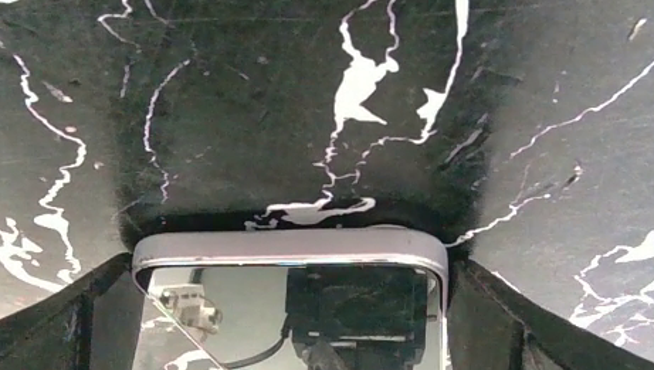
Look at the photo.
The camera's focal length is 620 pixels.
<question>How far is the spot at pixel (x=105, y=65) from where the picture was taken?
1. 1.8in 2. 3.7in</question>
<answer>2</answer>
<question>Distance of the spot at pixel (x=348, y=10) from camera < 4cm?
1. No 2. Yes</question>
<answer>1</answer>
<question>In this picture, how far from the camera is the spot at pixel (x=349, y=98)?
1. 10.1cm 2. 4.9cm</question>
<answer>1</answer>
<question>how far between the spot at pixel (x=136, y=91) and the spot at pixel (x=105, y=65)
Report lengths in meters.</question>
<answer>0.007m</answer>
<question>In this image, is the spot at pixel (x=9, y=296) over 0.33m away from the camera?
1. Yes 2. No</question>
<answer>2</answer>
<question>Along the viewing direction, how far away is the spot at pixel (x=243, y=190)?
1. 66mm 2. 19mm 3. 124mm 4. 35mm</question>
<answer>3</answer>
